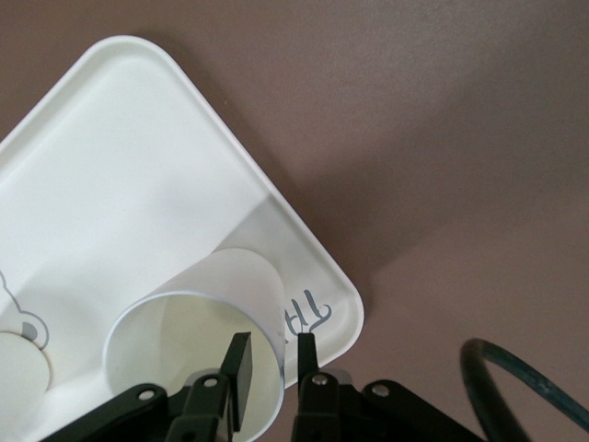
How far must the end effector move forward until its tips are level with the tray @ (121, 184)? roughly 0.057 m
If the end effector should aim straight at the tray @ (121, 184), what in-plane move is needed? 0.093 m left, 0.076 m up
